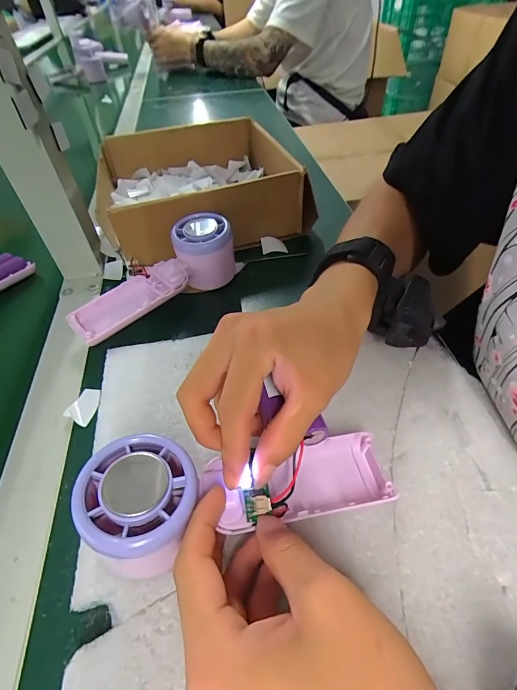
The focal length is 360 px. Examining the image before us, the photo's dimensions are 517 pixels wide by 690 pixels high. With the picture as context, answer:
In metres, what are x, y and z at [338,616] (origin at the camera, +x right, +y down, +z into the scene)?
(0.028, 0.093, 0.123)

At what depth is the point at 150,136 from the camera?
47.9cm

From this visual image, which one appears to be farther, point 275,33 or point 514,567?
point 275,33

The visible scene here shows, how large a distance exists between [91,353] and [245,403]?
0.183 metres

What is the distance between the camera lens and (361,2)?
100.5 centimetres

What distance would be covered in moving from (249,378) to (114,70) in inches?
52.66

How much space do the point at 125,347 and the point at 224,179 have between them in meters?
0.306

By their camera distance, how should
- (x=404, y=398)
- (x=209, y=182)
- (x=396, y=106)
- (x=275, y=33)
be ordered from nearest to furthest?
(x=404, y=398) < (x=209, y=182) < (x=275, y=33) < (x=396, y=106)

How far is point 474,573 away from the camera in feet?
0.602

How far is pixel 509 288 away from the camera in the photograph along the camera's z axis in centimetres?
20.8

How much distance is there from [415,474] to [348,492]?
0.146 ft

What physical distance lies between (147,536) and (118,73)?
1.396 metres

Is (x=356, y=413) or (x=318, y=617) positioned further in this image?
(x=356, y=413)

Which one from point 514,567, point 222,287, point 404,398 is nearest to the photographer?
point 514,567

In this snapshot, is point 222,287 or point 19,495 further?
point 222,287

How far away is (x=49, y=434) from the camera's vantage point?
0.857 feet

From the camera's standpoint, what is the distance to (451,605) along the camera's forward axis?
176 millimetres

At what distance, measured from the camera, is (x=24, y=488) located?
0.770 ft

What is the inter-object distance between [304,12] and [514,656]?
1232mm

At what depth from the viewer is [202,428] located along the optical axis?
0.637 ft

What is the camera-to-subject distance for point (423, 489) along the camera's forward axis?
0.698 feet

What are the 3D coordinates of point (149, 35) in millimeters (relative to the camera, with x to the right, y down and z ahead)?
(-292, -824, 955)

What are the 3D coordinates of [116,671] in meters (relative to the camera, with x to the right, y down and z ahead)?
(-0.065, 0.149, 0.164)
